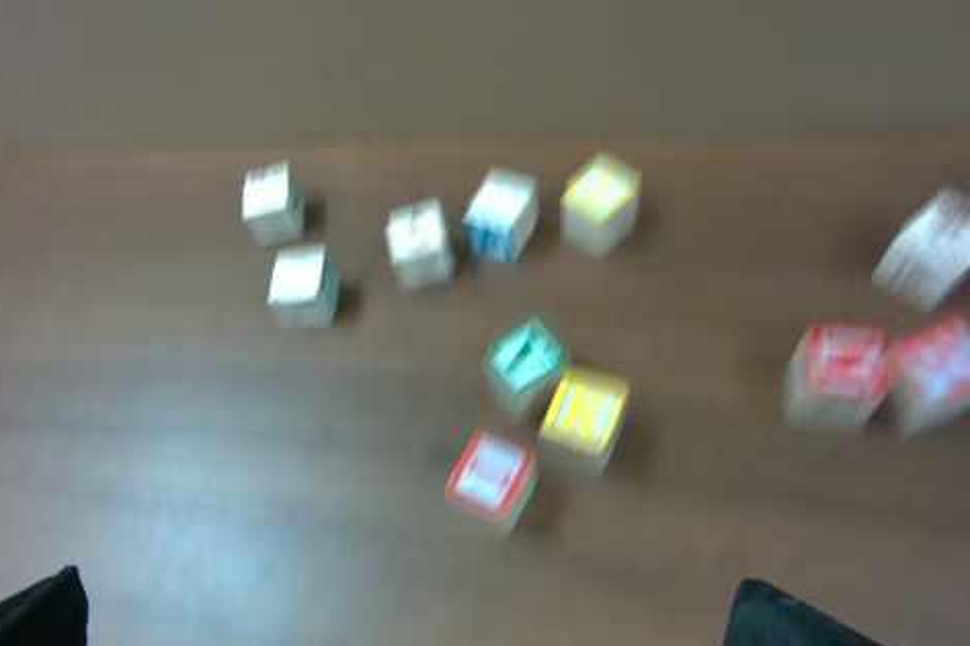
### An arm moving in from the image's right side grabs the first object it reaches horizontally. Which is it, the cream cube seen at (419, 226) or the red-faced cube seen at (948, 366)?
the red-faced cube

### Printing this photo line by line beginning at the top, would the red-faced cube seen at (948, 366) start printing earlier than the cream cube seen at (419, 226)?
no

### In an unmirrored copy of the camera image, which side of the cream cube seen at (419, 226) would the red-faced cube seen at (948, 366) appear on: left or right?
right

